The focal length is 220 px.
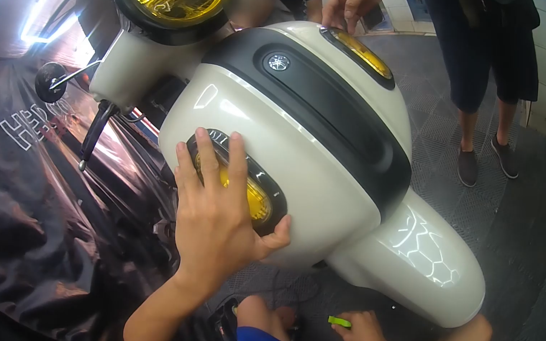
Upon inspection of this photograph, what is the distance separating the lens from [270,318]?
54.2cm

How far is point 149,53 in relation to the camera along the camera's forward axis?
0.830 feet

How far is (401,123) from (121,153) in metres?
2.184

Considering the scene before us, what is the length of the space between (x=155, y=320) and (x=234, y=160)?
0.235 meters

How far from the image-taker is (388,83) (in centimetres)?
30.4

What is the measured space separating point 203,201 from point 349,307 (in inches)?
31.94

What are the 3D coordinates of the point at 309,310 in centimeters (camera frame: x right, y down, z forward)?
(15.8, 59.2, 79.9)

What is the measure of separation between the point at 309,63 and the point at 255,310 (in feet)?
2.076

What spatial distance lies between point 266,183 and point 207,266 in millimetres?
121

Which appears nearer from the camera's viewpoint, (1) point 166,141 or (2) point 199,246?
(2) point 199,246

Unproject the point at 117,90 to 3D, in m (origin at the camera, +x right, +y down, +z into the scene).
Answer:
(-0.251, -0.135, 0.276)

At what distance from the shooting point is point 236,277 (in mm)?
1137

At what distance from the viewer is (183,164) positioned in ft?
0.805

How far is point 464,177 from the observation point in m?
0.738

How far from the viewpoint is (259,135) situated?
0.806 ft

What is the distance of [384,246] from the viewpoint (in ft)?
1.033

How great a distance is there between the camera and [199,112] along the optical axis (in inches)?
10.26

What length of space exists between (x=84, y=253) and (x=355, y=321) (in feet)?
2.992

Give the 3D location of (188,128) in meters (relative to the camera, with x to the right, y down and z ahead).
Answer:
(-0.108, -0.055, 0.265)
